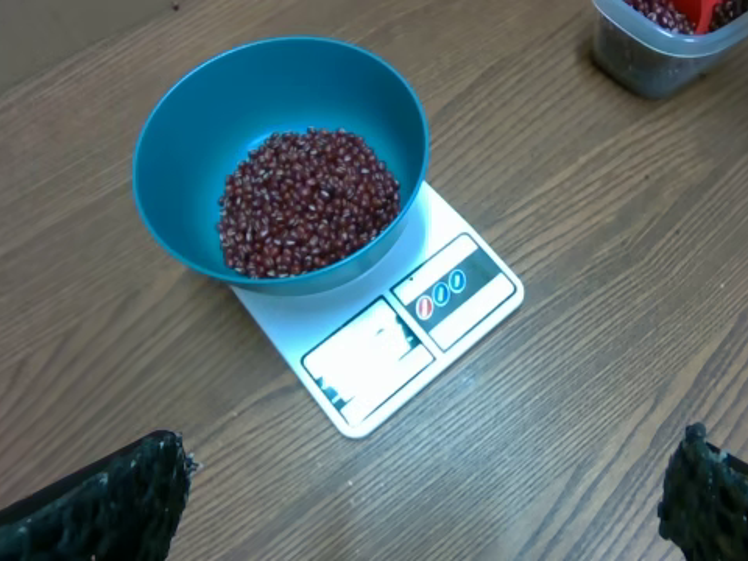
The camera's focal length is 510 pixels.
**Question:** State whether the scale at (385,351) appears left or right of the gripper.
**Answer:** left

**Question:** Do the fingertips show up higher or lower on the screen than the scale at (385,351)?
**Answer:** lower

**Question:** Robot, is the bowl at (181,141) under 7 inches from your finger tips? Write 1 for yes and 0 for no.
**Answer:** 0

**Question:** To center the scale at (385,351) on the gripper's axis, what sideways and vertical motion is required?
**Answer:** left by 1.2 inches, then down by 4.4 inches

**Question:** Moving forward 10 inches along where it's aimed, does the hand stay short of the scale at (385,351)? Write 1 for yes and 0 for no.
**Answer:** 0

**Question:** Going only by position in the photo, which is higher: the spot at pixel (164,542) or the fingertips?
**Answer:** the fingertips

